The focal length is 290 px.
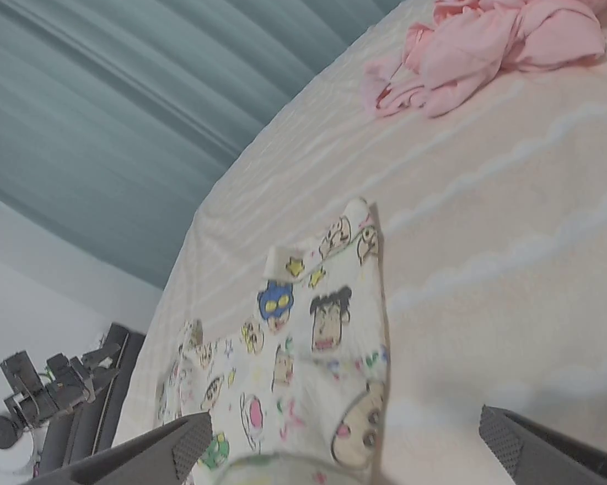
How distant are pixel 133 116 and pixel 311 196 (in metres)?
1.463

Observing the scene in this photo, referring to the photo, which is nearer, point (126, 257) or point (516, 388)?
point (516, 388)

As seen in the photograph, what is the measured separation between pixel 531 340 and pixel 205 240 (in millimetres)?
867

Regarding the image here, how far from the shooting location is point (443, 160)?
224 mm

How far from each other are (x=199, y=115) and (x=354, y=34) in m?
0.820

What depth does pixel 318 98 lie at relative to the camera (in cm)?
72.3

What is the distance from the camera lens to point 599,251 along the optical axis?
95 millimetres

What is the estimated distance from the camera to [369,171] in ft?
1.021

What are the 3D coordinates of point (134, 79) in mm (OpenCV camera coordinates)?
(-847, -813, 1228)

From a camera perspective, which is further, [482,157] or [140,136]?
[140,136]

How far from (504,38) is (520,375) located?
0.859ft

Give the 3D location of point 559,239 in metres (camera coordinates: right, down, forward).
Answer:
(0.135, -0.005, 0.116)

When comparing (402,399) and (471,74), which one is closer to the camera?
(402,399)

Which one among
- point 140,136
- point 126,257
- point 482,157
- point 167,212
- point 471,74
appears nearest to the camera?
point 482,157

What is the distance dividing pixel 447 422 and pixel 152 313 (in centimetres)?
269.5

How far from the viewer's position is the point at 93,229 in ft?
6.490

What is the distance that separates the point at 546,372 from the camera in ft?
0.300

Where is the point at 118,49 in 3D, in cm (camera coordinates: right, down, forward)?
(-90.2, -93.2, 111.9)

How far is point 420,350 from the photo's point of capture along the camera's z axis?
0.495 feet

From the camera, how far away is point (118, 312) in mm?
2168

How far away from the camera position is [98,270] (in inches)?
86.29

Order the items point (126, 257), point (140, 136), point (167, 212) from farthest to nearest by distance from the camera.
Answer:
point (126, 257)
point (167, 212)
point (140, 136)

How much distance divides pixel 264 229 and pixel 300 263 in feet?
0.608
